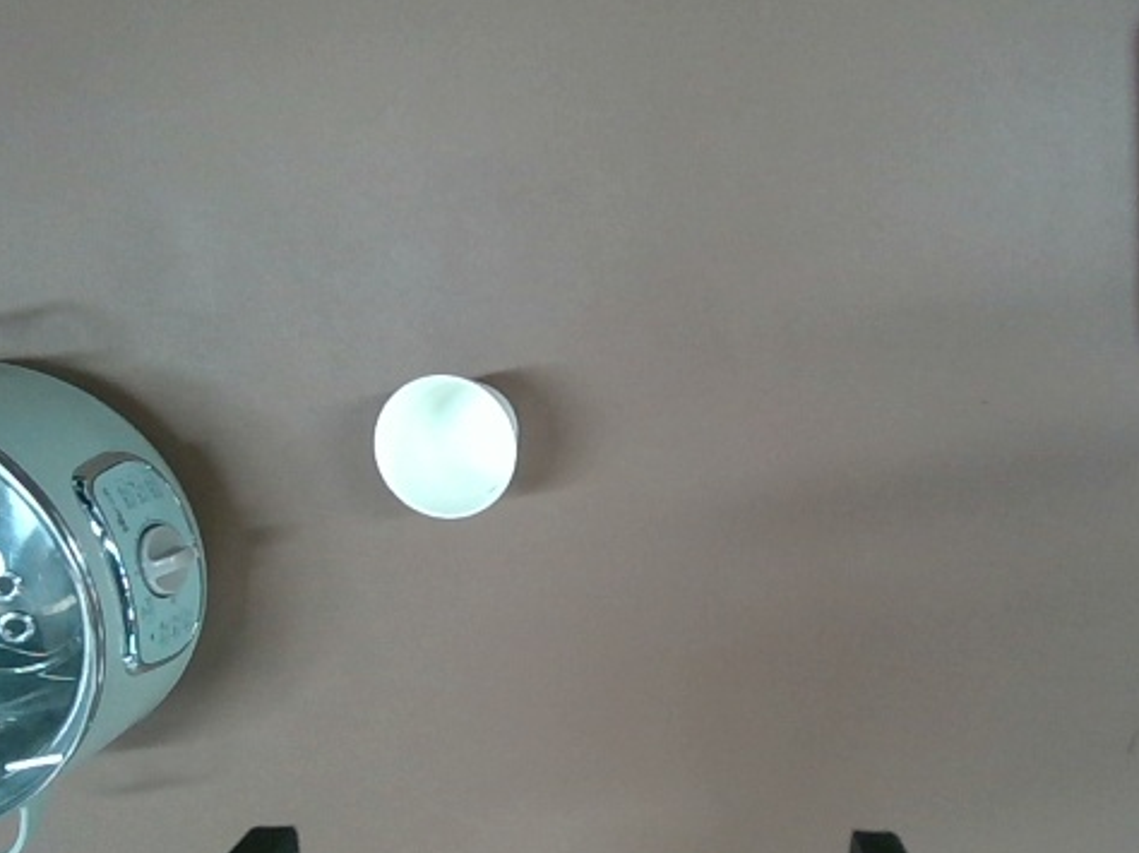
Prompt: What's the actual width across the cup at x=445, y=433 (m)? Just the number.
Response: 0.077

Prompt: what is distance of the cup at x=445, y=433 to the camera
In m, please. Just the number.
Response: 0.508

